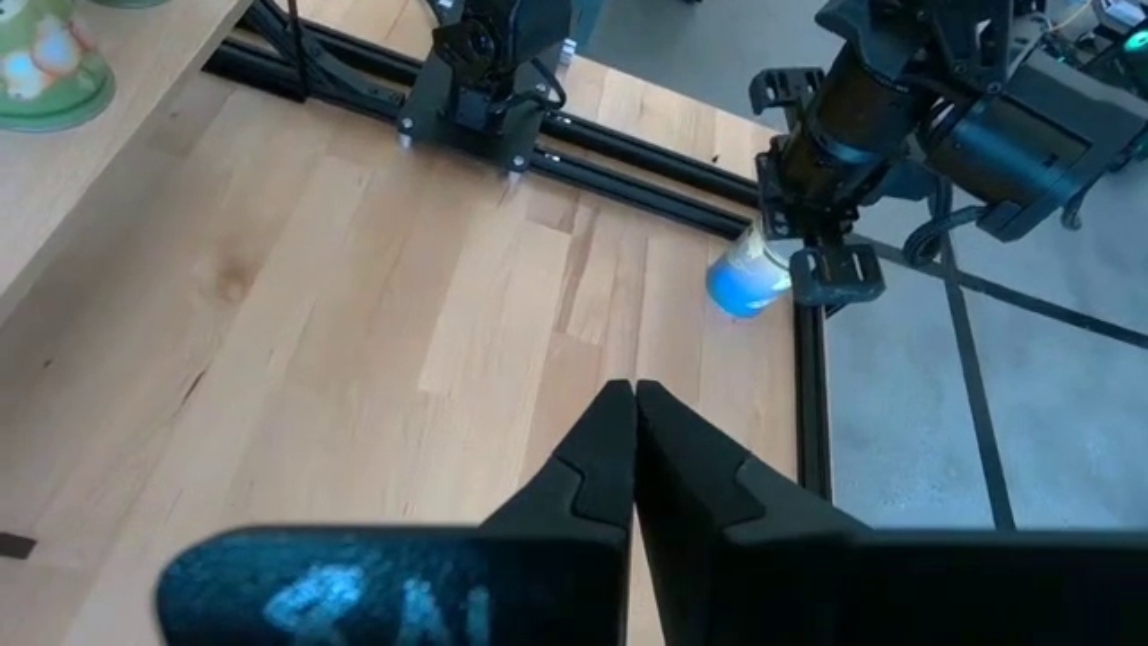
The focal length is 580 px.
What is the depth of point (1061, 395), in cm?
190.3
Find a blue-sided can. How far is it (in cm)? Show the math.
Pixel: (747, 277)
Edge pixels: (729, 251), (776, 298)
Size in pixels = √((776 - 729)² + (298 - 251)²) = 66 px
Physical size ≈ 6.1 cm
Depth = focal length · physical size / size in pixels = 580 · 6.1 / 66 = 53.6 cm
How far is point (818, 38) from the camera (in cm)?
246.0
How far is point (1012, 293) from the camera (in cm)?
208.5
